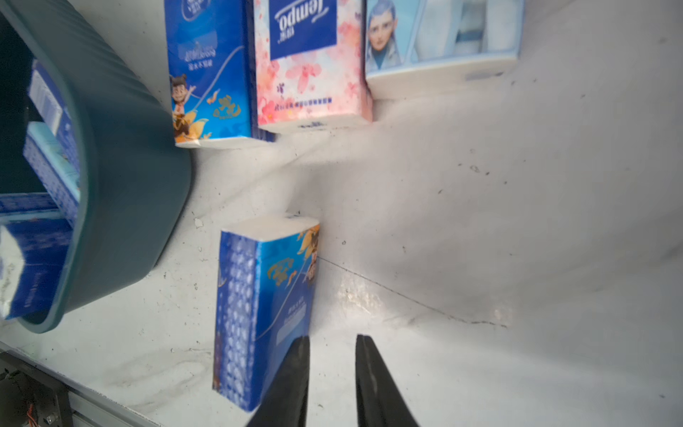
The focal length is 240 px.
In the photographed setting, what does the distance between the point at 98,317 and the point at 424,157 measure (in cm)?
34.2

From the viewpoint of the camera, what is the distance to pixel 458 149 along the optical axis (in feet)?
0.352

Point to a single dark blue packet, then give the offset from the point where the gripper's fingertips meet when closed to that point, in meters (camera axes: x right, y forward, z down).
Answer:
[265, 306], offset (-0.027, 0.001, -0.016)

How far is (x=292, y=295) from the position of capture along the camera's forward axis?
0.368 ft

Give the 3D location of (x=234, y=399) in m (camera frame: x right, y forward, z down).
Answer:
(-0.040, 0.100, 0.073)

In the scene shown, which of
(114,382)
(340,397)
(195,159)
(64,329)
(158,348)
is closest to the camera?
(340,397)

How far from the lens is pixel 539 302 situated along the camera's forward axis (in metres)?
0.102

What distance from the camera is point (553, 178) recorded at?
0.314 feet

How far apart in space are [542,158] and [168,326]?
0.273m

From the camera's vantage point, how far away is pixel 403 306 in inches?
4.93

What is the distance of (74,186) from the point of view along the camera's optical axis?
132mm

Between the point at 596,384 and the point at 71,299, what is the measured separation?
267mm

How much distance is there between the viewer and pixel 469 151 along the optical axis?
0.106m

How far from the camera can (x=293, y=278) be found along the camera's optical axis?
11.0 cm

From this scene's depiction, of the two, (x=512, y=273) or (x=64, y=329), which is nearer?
(x=512, y=273)

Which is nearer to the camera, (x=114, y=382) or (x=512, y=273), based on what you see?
(x=512, y=273)

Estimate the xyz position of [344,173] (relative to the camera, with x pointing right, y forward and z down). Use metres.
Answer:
(0.007, 0.128, -0.020)

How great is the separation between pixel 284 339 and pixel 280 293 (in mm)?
23
